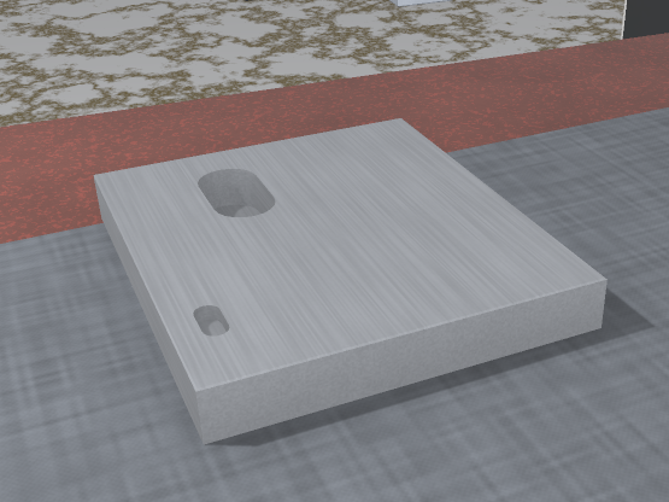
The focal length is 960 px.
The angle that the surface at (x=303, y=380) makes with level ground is 90°.
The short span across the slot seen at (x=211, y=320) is 0.8 centimetres.
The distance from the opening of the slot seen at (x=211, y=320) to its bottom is 0.5 centimetres.
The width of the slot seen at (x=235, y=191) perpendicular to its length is 2.1 centimetres.
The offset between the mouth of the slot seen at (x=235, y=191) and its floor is 1.5 centimetres.
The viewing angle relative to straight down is 61°.
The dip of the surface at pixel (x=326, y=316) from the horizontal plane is 0°.
